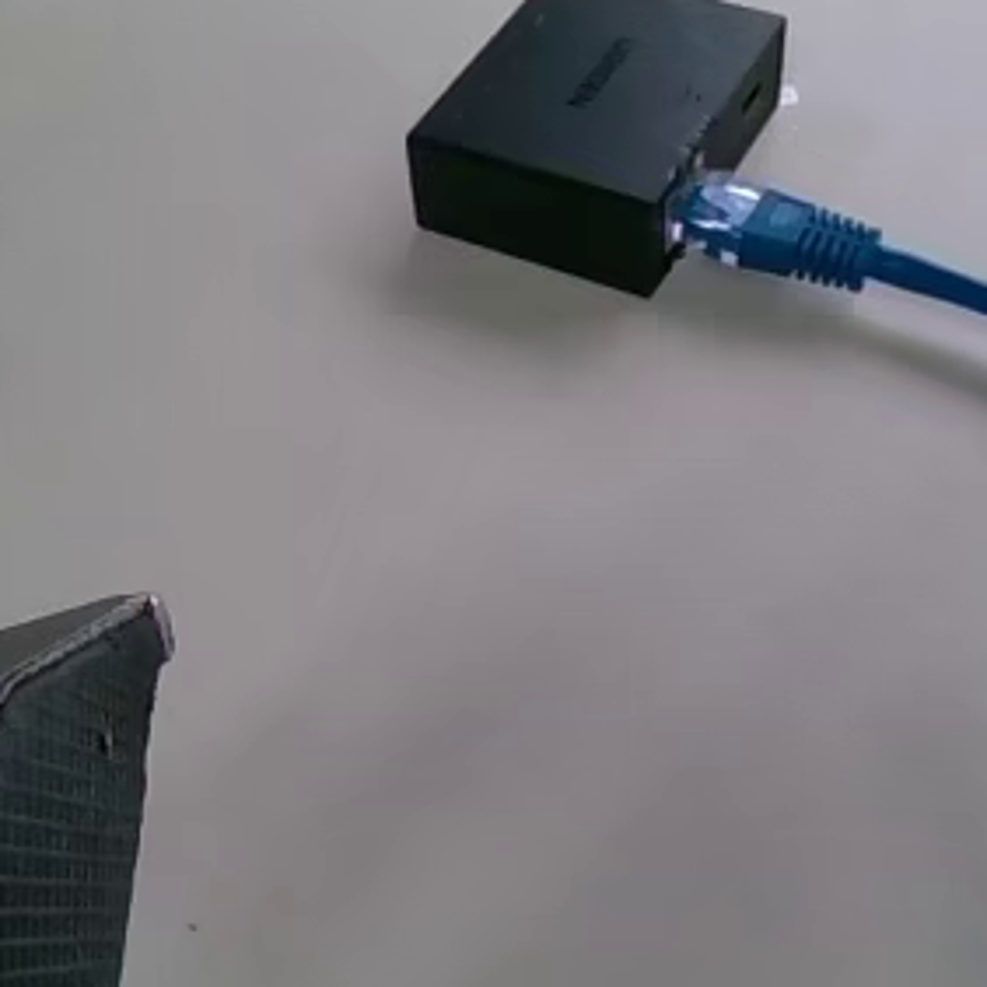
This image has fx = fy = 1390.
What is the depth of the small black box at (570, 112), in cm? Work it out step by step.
True size ≈ 4.8 cm
Edges: (460, 78), (734, 164)
Apparent size = √((734 − 460)² + (164 − 78)²) = 287 px
Depth = focal length × true size / apparent size = 1390 × 4.8 / 287 = 23.2 cm
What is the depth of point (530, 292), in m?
0.228
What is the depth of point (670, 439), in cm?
20.4
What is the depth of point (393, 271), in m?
0.234
